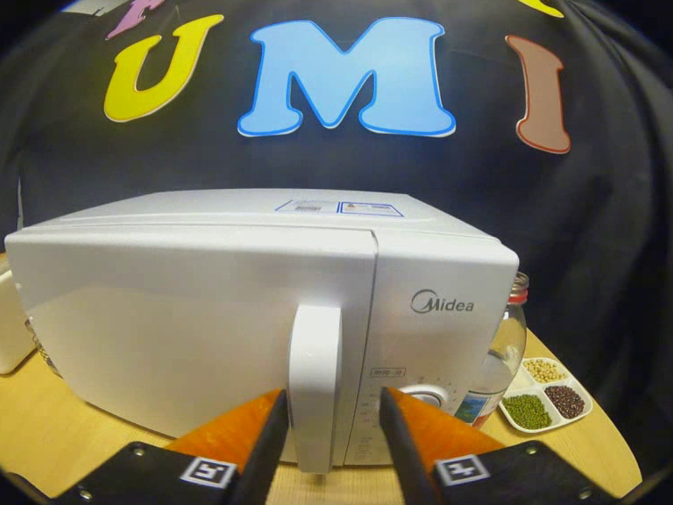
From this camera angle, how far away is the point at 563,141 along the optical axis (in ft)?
1.263

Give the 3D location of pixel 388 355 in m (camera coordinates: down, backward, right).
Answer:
(0.056, -0.130, 0.025)

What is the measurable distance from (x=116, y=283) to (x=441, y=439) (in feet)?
0.569

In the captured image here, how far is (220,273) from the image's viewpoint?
0.382 feet

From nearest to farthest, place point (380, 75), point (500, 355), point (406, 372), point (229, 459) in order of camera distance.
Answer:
point (229, 459) < point (406, 372) < point (500, 355) < point (380, 75)

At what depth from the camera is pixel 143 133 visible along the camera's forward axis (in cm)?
44.7

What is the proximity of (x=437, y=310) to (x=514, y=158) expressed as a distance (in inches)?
18.01

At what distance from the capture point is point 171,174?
1.554 feet

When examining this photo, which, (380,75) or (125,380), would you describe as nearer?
(125,380)

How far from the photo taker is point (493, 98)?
38.5 cm

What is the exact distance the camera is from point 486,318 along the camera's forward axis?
4.73 inches

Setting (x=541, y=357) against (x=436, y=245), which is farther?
(x=541, y=357)

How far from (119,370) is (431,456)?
203 millimetres

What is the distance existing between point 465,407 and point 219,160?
0.529 m

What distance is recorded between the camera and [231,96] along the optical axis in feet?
1.400

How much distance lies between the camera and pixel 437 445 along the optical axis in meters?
0.077

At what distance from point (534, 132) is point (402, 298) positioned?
0.509 metres

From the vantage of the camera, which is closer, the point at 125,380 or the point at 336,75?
the point at 125,380

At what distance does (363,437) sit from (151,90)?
0.717 meters

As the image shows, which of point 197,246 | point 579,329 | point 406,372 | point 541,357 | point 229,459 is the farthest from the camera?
point 579,329

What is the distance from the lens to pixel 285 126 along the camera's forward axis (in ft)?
1.447

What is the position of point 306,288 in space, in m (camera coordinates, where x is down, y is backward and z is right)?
(0.016, -0.117, -0.012)

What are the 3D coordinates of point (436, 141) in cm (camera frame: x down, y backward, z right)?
(-21.1, -42.6, 16.1)
